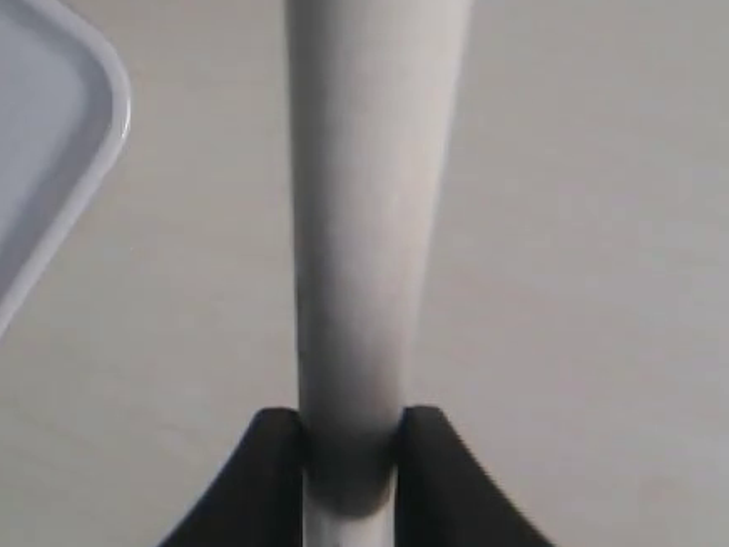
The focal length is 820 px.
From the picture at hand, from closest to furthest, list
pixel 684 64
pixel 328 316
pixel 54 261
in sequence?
1. pixel 328 316
2. pixel 684 64
3. pixel 54 261

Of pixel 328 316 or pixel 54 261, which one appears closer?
pixel 328 316

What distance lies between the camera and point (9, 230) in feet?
0.945

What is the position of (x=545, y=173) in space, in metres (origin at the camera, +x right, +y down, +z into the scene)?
(0.059, -0.033, 0.270)

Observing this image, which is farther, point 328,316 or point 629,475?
point 629,475

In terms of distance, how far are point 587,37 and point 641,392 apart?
0.119 metres

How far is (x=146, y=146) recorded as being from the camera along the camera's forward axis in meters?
0.278

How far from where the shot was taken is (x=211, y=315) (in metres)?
0.290

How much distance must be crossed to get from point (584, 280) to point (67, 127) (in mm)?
182

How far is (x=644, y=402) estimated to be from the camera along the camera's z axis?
0.285m

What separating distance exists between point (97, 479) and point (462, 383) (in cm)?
13.9

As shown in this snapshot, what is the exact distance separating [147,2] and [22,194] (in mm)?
80

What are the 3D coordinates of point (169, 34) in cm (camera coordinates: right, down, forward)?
(-6.5, -7.9, 26.9)

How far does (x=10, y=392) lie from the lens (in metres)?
0.302

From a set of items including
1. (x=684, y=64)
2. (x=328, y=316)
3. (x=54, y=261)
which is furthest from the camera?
(x=54, y=261)

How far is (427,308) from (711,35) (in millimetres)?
124

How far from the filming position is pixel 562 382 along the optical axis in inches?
11.24

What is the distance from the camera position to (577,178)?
0.270m

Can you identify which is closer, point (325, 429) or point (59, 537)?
point (325, 429)

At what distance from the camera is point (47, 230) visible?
284mm

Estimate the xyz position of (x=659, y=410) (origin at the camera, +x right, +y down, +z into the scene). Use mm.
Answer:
(100, 46, 285)

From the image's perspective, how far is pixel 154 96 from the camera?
0.274 meters
